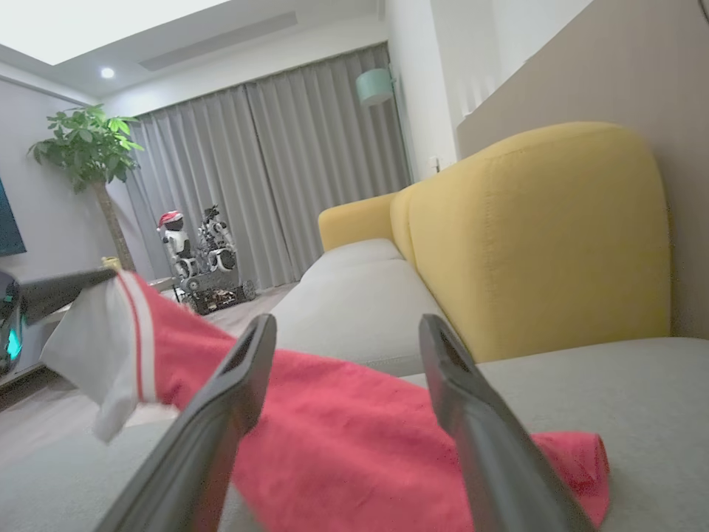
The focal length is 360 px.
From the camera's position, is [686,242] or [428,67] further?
[428,67]

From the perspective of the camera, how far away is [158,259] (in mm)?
3904

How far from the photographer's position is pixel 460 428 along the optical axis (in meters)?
0.078

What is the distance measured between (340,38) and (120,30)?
6.027 feet

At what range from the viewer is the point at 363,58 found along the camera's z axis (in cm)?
365.1

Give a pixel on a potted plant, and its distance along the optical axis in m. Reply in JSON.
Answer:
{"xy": [87, 145], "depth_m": 3.027}

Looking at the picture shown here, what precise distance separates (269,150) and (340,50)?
3.736 ft

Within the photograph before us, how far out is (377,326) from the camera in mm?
803

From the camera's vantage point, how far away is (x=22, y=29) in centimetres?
245.2

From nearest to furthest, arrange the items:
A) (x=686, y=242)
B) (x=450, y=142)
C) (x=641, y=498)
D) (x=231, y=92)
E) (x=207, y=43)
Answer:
(x=641, y=498), (x=686, y=242), (x=450, y=142), (x=207, y=43), (x=231, y=92)

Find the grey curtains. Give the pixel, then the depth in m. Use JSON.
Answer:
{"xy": [283, 178], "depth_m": 3.828}

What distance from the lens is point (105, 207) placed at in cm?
329.8

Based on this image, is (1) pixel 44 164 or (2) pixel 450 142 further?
(1) pixel 44 164

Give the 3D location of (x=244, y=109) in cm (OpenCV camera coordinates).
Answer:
(-110.7, -155.8, 373.1)

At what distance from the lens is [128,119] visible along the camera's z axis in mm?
3610

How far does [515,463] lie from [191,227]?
4261 mm

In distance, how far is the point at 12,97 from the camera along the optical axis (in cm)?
274.8

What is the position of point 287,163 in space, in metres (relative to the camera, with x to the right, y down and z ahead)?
(-0.687, -1.042, 3.804)

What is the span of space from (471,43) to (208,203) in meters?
2.972
